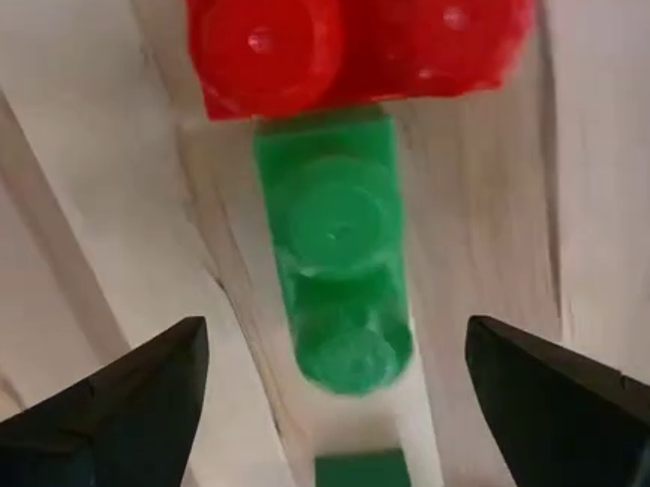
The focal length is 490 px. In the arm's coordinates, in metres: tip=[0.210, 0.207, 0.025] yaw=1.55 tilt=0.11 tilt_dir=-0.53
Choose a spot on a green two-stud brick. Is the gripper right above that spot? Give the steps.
Green two-stud brick: at (337, 267)
Going straight down, the gripper lands at: (343, 335)
Error right in the image ≈ -0.002 m
Error up in the image ≈ 0.018 m
Image right, in the arm's axes = (cos(yaw), sin(yaw)) = (cos(1.55), sin(1.55)) = (0.021, 1.000)
Image up, in the arm's axes = (-sin(yaw), cos(yaw)) = (-1.000, 0.021)
Move = error right × image right + error up × image up = -0.002 × (0.021, 1.000) + 0.018 × (-1.000, 0.021) = (-0.018, -0.002) m
New position = tip + move = (0.210, 0.207) + (-0.018, -0.002) = (0.192, 0.205) m
Distance to move = √((-0.018)² + (-0.002)²) = 0.018 m
Lined up (within 0.02 m)? 0.018 < 0.02, so yes
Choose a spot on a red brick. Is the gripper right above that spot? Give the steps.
Red brick: at (355, 39)
Going straight down, the gripper lands at: (343, 335)
Error right in the image ≈ 0.000 m
Error up in the image ≈ 0.060 m
Image right, in the arm's axes = (cos(yaw), sin(yaw)) = (cos(1.55), sin(1.55)) = (0.021, 1.000)
Image up, in the arm's axes = (-sin(yaw), cos(yaw)) = (-1.000, 0.021)
Move = error right × image right + error up × image up = 0.000 × (0.021, 1.000) + 0.060 × (-1.000, 0.021) = (-0.060, 0.001) m
New position = tip + move = (0.210, 0.207) + (-0.060, 0.001) = (0.150, 0.208) m
Distance to move = √((-0.060)² + 0.001²) = 0.060 m
Lined up (within 0.02 m)? 0.060 ≥ 0.02, so no
